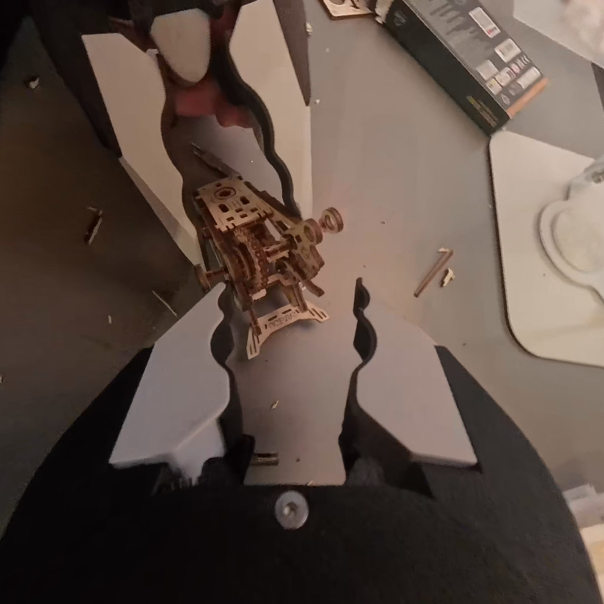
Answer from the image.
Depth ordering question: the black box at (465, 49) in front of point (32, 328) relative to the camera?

no

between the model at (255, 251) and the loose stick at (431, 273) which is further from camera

the loose stick

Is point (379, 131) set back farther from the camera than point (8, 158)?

yes

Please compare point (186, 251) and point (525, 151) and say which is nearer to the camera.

point (186, 251)

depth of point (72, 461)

roughly 5.8 cm

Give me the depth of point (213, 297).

roughly 11.2 cm

